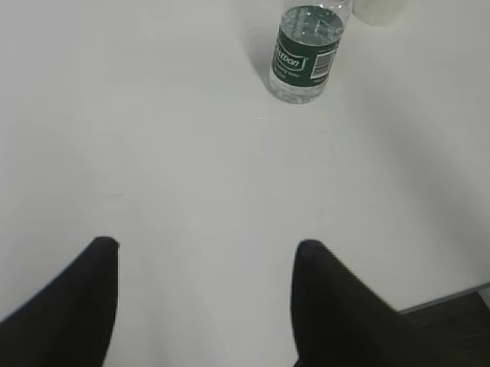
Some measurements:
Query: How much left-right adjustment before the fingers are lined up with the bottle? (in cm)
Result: Right: 8.8 cm
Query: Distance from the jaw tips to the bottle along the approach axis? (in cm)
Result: Approx. 30.9 cm
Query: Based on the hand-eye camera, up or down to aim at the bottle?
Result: Up
